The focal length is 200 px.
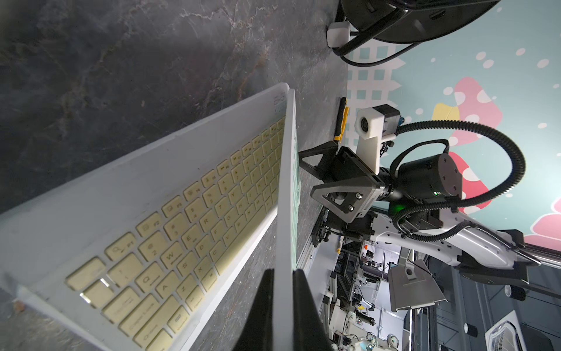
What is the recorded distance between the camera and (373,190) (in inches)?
9.97

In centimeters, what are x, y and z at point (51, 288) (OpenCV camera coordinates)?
(-11.0, 5.3, 9.3)

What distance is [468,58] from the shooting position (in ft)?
1.679

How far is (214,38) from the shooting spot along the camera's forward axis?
0.177 metres

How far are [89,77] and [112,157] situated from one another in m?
0.044

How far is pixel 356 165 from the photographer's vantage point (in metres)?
0.293

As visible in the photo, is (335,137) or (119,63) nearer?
(119,63)

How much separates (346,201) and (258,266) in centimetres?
17.3

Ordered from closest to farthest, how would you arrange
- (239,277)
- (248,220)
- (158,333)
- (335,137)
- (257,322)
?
1. (257,322)
2. (158,333)
3. (248,220)
4. (239,277)
5. (335,137)

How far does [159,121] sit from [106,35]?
5.3 centimetres

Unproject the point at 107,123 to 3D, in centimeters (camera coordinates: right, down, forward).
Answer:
(-10.8, -2.7, 12.1)

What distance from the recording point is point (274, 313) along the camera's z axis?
6.6 centimetres

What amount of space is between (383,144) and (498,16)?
19.42 inches

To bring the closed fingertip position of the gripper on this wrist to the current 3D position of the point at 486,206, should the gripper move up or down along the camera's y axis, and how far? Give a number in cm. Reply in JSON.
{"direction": "down", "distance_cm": 6.7}

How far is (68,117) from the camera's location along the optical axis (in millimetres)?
106

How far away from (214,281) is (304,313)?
14.7cm

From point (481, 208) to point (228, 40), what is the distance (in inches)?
37.09

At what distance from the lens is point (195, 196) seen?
0.153 metres

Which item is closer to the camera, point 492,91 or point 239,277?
point 239,277

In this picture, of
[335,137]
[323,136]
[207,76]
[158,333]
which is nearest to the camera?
[158,333]

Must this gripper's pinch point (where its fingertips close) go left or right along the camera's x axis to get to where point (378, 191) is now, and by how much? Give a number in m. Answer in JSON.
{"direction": "right", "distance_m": 0.127}

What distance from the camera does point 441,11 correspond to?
32.8 centimetres

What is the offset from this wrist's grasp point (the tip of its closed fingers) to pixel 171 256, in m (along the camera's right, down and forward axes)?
(-0.081, 0.008, 0.047)

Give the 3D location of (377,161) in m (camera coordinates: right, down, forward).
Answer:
(0.135, -0.011, 0.281)

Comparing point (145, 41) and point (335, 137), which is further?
point (335, 137)

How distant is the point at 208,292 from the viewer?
0.180 meters

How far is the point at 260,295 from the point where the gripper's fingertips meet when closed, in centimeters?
2.1
